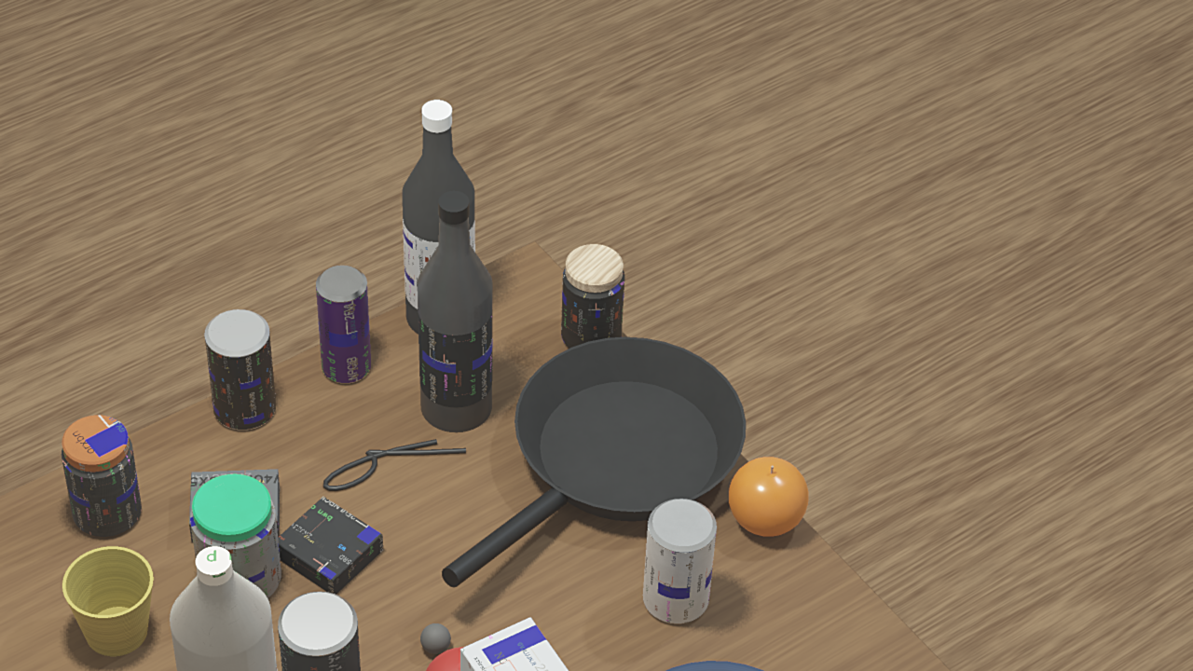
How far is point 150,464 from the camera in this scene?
2658 millimetres

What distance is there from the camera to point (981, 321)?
4.122m

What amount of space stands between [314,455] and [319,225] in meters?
1.588

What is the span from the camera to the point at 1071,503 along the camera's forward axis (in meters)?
3.869

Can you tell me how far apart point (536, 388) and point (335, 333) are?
0.218 m

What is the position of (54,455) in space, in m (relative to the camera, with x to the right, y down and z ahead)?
(-0.817, 0.180, 3.872)

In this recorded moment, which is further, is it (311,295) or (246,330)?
(311,295)

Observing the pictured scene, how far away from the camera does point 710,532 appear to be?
8.084 feet

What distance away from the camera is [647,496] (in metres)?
2.645

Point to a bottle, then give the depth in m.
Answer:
(455,325), 2.581 m

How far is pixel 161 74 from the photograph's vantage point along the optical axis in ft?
14.656

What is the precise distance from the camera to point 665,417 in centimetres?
272.0

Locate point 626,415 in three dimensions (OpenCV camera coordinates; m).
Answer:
(0.032, 0.084, 2.720)

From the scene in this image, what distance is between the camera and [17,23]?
454.6 centimetres

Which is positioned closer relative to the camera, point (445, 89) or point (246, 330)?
point (246, 330)

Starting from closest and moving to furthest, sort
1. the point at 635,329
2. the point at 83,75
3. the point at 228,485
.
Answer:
the point at 228,485, the point at 635,329, the point at 83,75

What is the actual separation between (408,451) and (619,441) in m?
0.221

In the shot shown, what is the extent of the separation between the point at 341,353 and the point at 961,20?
2221 millimetres
